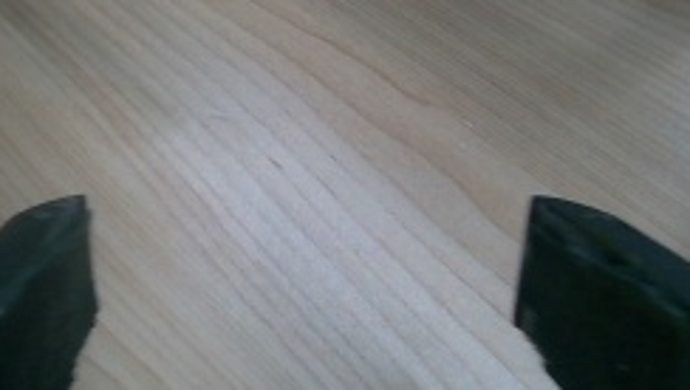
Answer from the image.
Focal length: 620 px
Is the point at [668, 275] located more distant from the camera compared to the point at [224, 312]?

No.

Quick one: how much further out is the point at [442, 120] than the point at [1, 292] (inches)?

~5.1 in.

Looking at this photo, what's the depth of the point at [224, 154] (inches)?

~7.3 in.

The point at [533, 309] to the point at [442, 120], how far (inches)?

~4.0 in.

